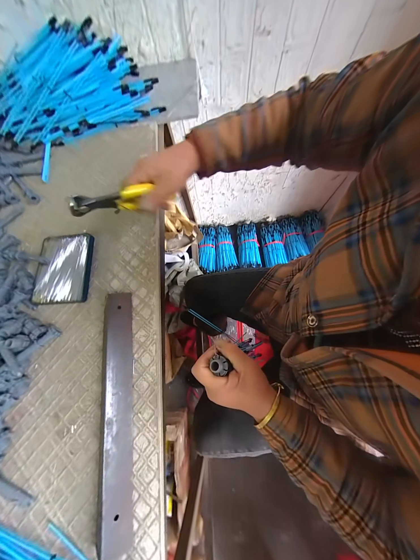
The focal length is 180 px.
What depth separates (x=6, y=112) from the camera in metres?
0.382

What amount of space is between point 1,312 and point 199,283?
0.378 m

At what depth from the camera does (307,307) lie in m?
0.217

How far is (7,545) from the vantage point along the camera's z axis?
0.228 metres

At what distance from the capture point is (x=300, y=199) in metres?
1.005

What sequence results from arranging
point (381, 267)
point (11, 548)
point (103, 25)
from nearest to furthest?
1. point (381, 267)
2. point (11, 548)
3. point (103, 25)

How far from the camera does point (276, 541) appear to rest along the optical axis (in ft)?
2.633

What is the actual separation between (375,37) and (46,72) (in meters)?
0.753

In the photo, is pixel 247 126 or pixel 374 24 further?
pixel 374 24

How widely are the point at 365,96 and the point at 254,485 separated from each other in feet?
4.633

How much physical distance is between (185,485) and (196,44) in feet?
4.383

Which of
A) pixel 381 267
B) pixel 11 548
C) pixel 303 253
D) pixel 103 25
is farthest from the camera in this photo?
pixel 303 253

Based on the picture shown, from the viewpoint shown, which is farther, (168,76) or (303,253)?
(303,253)

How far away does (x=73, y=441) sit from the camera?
261mm

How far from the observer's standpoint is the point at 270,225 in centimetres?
107.6

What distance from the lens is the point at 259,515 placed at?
2.776ft

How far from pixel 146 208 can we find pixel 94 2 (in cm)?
48.2

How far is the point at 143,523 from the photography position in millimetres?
229

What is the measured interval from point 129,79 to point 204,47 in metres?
0.195

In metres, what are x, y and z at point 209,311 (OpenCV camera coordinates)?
(-0.002, 0.090, 0.522)

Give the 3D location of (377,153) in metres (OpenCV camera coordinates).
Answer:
(0.156, -0.118, 0.169)

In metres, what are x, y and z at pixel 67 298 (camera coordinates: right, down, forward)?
(-0.246, 0.031, 0.312)
